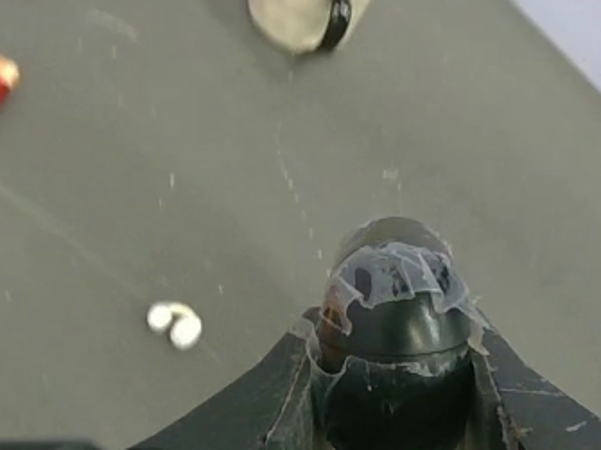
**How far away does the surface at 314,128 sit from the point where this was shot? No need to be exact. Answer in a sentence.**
The camera is 515 mm from the surface at 314,128.

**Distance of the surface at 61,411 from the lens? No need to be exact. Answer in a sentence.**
It's 344 mm away.

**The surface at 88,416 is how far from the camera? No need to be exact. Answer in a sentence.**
It's about 347 mm away.

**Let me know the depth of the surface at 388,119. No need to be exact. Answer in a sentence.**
Its depth is about 552 mm.

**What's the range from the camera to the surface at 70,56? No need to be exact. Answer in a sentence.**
It's 469 mm away.

